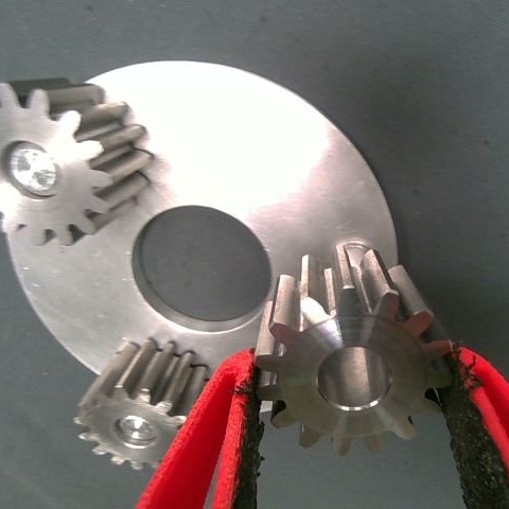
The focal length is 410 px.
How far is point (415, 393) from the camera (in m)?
0.085
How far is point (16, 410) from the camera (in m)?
0.189
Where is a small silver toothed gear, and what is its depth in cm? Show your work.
Location: (137, 403)
Endpoints: (108, 453), (171, 343)
Span in pixels = √((171 − 108)² + (453 − 343)²) = 127 px
True span ≈ 4.4 cm
Depth = focal length × true span / span in pixels = 410 × 4.4 / 127 = 14.2 cm
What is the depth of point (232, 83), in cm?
11.8
